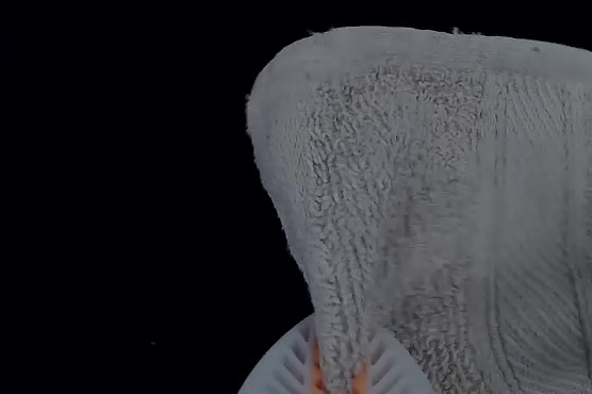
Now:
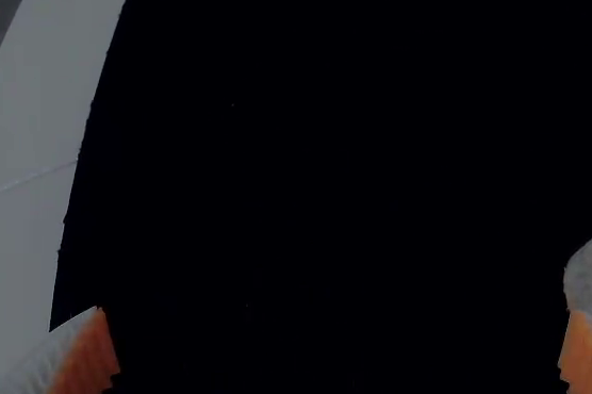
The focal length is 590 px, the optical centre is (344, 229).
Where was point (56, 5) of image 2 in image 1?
out of view
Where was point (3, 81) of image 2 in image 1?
out of view
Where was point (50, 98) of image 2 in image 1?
out of view
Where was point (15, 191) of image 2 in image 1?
out of view
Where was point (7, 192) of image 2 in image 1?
out of view
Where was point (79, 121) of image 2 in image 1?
out of view
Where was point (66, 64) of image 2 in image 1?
out of view
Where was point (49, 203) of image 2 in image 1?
out of view
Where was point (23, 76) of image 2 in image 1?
out of view
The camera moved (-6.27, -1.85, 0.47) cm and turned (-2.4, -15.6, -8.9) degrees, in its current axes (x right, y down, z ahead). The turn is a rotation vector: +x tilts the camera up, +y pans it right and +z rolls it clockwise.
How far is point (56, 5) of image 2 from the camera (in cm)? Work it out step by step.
Match in image 1: out of view, so can't triangulate
Estimated depth ≈ 43.4 cm
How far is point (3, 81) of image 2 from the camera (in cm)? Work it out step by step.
Match in image 1: out of view, so can't triangulate
Estimated depth ≈ 41.8 cm
